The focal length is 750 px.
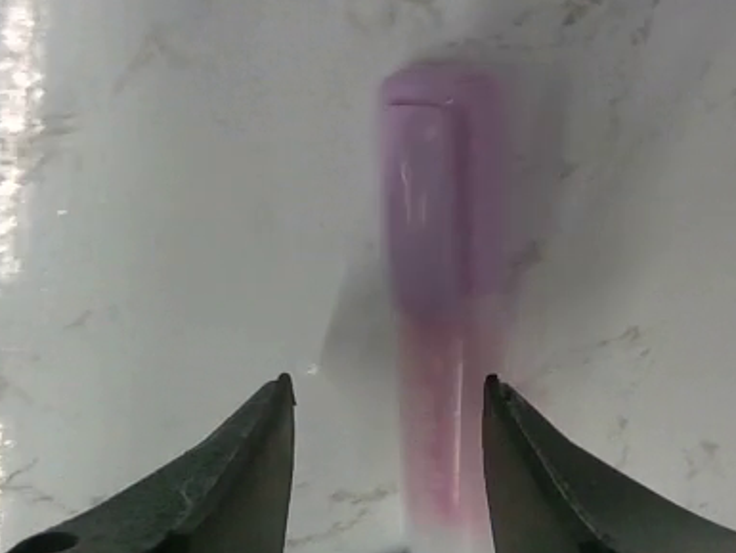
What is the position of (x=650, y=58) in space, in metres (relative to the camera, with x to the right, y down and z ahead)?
(0.054, -0.041, 0.140)

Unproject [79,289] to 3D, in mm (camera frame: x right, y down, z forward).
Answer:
(-62, 3, 163)

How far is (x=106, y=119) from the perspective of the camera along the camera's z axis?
147 mm

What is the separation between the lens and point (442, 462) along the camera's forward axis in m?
0.18

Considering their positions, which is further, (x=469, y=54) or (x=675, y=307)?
(x=675, y=307)

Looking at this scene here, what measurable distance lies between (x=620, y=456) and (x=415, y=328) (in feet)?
0.20

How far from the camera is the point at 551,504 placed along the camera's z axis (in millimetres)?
85

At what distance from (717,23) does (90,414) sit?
0.517 feet

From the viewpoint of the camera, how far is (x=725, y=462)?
17.9cm

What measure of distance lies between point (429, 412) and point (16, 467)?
10.2 centimetres

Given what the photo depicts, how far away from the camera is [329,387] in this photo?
17.2cm

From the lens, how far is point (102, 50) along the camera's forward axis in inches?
5.59

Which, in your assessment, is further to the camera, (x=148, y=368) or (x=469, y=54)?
(x=148, y=368)

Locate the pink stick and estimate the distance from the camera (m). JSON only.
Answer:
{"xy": [438, 276], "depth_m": 0.159}

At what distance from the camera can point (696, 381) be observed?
0.556ft

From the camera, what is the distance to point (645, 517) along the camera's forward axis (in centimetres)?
8.0

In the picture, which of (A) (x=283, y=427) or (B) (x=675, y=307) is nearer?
(A) (x=283, y=427)

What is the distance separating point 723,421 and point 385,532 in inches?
3.46
